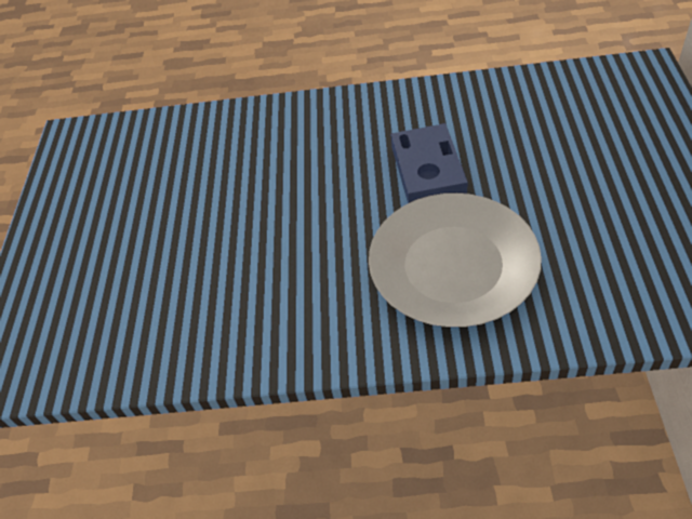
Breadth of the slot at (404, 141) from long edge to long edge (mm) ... 16
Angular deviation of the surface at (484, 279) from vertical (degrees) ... 90
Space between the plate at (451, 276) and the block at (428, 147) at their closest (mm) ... 6
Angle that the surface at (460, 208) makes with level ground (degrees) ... 24
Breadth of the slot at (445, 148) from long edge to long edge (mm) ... 18
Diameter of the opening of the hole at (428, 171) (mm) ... 38
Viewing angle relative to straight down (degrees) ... 39
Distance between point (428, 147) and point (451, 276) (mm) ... 258
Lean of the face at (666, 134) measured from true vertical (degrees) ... 90
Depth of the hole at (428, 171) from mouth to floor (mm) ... 16
